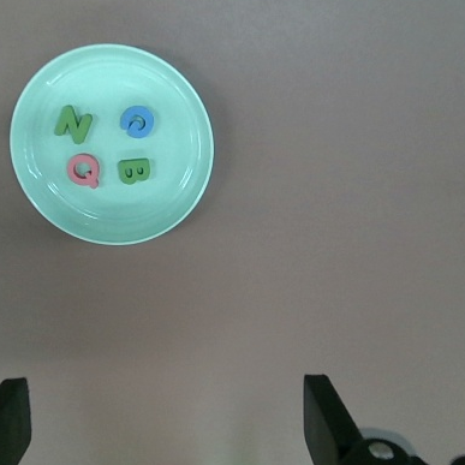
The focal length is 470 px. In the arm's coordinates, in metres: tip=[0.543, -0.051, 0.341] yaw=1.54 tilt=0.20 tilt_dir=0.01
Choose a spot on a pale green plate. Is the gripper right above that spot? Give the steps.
Pale green plate: pixel (172, 195)
Going straight down, the gripper lands at: (180, 172)
Gap right in the picture ≈ -0.009 m
Gap up in the picture ≈ -0.023 m
Picture right, in the arm's axes = (cos(yaw), sin(yaw)) = (cos(1.54), sin(1.54)) = (0.031, 1.000)
Picture up, in the arm's axes = (-sin(yaw), cos(yaw)) = (-1.000, 0.031)
Move = gap right × picture right + gap up × picture up = -0.009 × (0.031, 1.000) + (-0.023) × (-1.000, 0.031) = (0.023, -0.010) m
Target = tip + move = (0.543, -0.051) + (0.023, -0.010) = (0.566, -0.061) m
Distance to move = √(0.023² + (-0.010)²) = 0.025 m
Lined up (within 0.02 m)? 0.025 ≥ 0.02, so no
